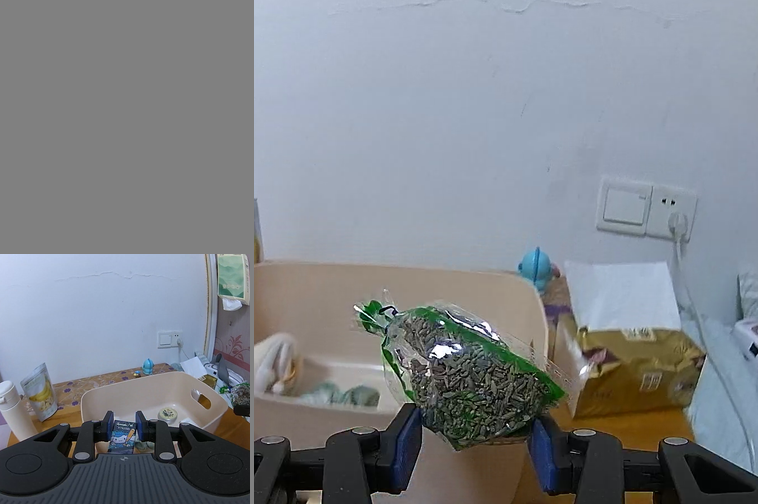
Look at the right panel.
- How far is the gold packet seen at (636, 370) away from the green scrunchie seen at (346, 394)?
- Approx. 0.266 meters.
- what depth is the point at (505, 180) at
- Approx. 0.678 meters.
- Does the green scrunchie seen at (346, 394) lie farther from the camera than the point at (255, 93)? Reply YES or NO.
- NO.
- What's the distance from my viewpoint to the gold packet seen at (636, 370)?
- Approx. 0.359 meters.
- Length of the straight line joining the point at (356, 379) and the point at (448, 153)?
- Approx. 0.402 meters.
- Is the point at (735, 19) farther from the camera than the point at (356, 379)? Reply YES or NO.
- YES.
